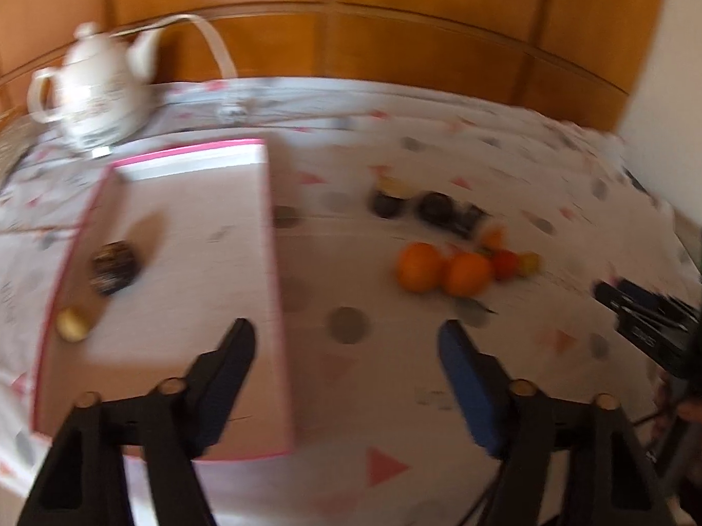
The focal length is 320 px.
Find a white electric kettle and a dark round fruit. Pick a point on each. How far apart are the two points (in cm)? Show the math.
White electric kettle: at (101, 98), depth ≈ 29.5 cm
Dark round fruit: at (435, 209), depth ≈ 29.4 cm
Difference across the image ≈ 44.1 cm
Depth difference = 29.5 - 29.4 = 0.1 cm
Straight-line distance = sqrt(difference across the image^2 + depth difference^2) = sqrt(44.1^2 + 0.1^2) = 44.1 cm
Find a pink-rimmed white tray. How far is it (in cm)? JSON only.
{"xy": [193, 209], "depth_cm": 27.8}
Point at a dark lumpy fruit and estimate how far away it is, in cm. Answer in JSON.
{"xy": [116, 267], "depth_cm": 19.9}
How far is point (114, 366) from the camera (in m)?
0.17
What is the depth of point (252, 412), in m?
0.17
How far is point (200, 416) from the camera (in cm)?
6.2
